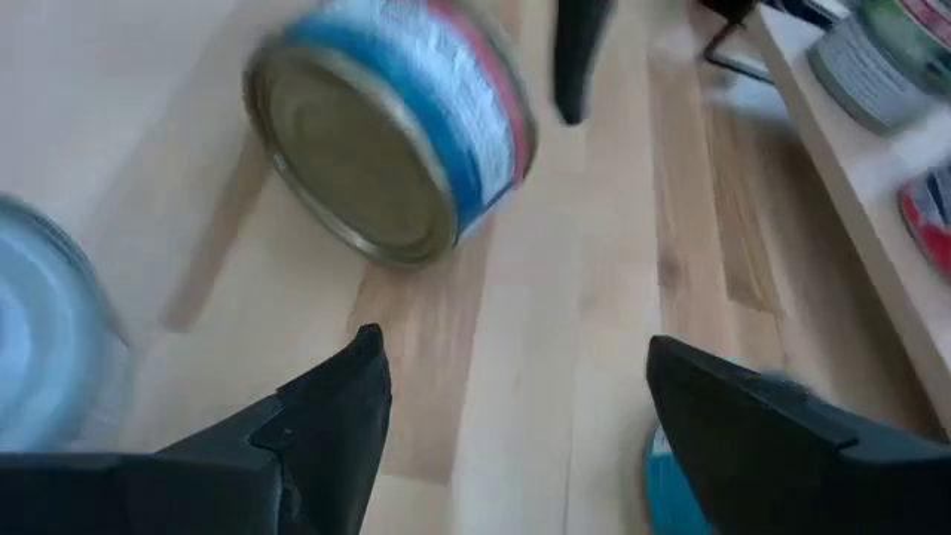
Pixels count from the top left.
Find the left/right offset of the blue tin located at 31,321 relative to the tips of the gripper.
left by 10.8 cm
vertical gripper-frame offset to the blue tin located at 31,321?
up by 0.9 cm
